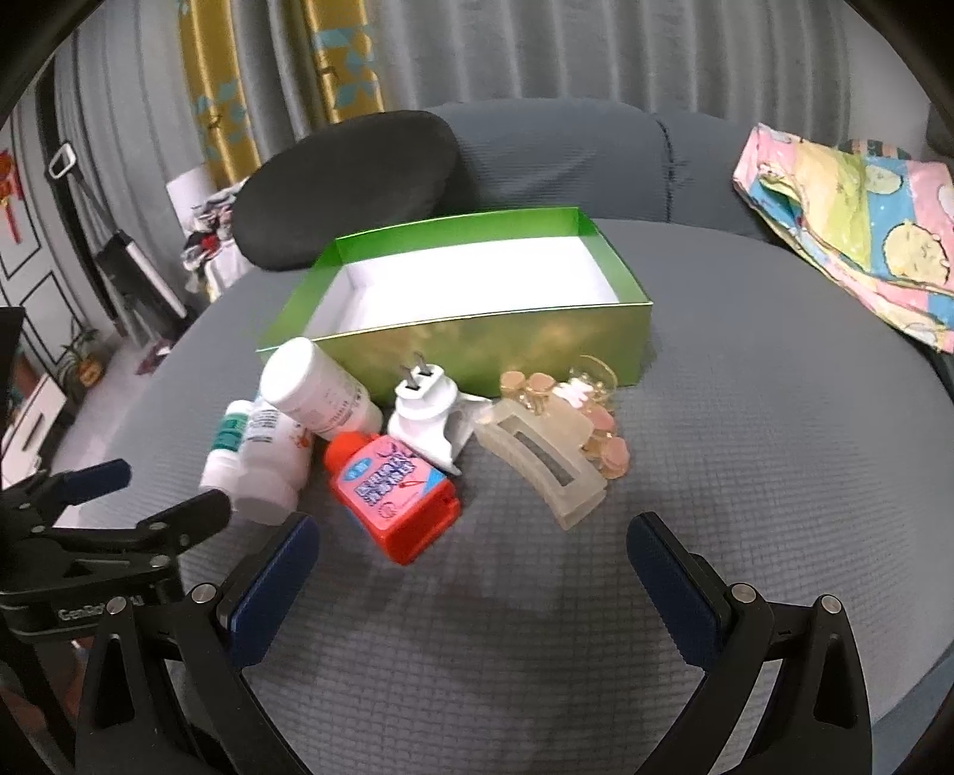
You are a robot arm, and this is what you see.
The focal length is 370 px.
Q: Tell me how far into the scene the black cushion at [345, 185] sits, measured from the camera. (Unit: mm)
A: approximately 427 mm
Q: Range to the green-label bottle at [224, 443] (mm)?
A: approximately 219 mm
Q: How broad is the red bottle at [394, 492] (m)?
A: approximately 0.046 m
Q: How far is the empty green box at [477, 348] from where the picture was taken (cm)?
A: approximately 23.3 cm
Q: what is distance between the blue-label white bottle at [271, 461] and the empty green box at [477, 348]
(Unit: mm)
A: approximately 147 mm
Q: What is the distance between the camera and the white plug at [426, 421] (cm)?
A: approximately 20.5 cm
